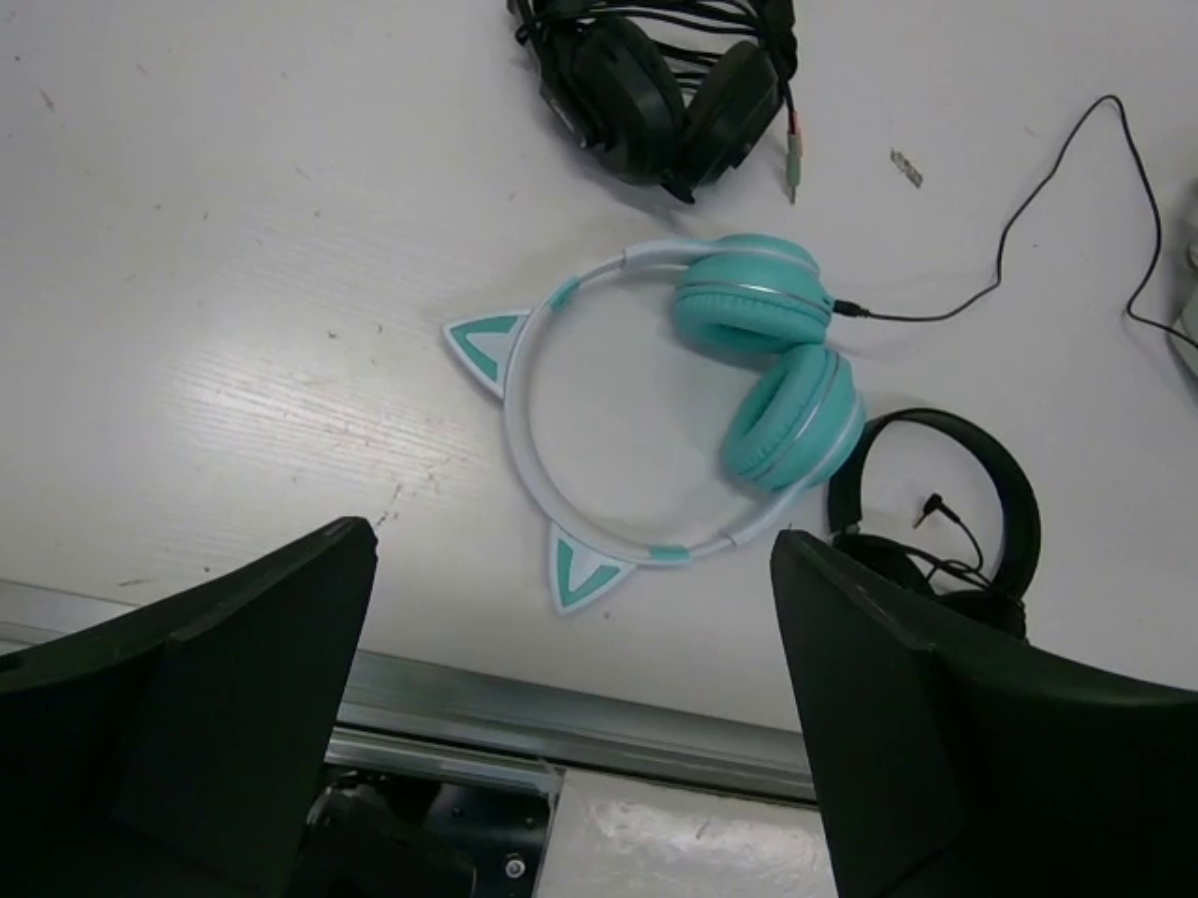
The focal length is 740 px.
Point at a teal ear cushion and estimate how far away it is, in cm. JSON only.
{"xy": [721, 313], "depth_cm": 39.8}
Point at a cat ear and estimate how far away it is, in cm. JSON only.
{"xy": [480, 341], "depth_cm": 39.8}
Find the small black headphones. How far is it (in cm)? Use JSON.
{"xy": [609, 83], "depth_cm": 38.4}
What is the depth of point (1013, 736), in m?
0.064
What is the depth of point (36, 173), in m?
0.371
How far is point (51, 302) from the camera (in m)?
0.369
